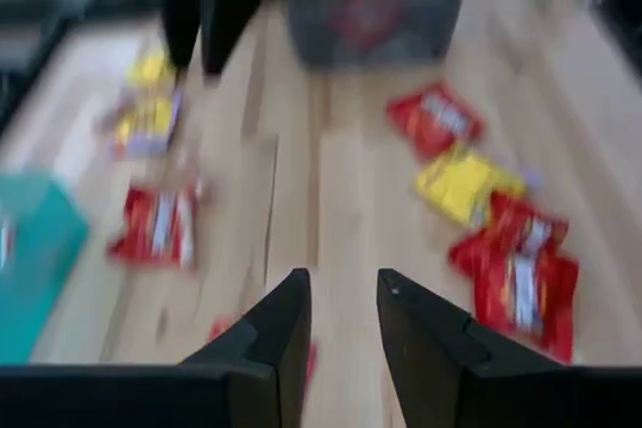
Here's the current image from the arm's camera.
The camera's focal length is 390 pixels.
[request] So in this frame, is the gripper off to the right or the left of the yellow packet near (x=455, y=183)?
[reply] left
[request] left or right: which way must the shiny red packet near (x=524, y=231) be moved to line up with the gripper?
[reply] left
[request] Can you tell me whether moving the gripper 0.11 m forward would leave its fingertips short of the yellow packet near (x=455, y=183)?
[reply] yes
